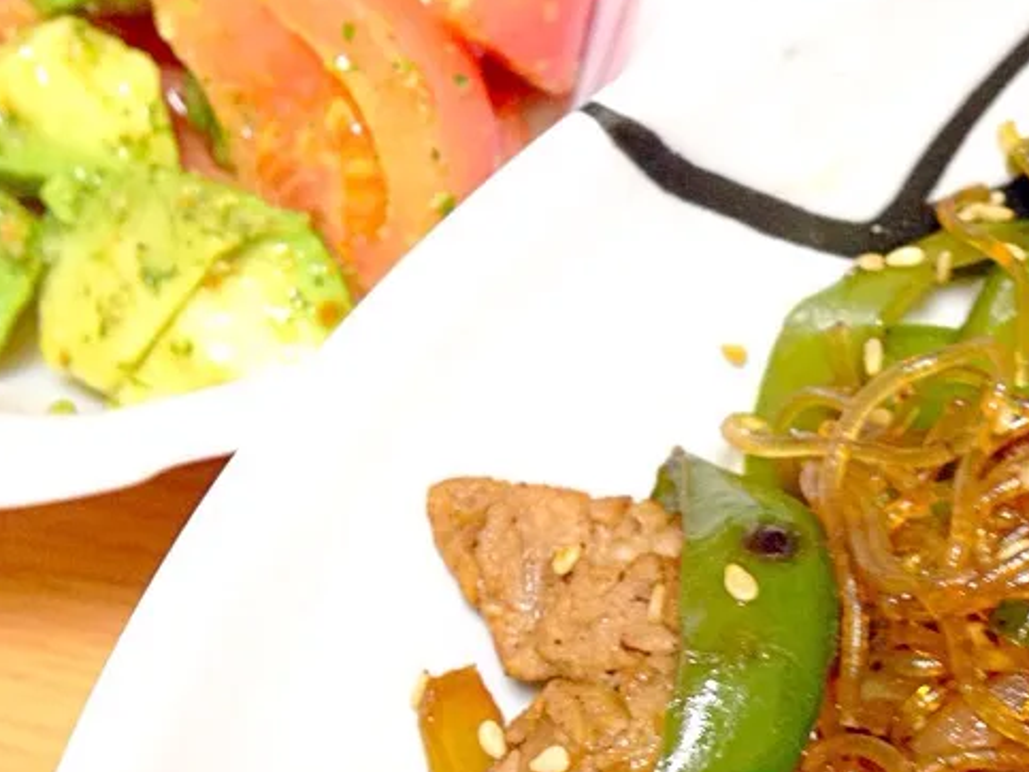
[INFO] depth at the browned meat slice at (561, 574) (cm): 22.1
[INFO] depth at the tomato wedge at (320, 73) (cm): 28.7
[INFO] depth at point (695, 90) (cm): 23.4
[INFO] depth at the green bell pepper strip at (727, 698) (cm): 21.1
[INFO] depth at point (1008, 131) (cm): 25.0
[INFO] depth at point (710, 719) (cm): 21.0
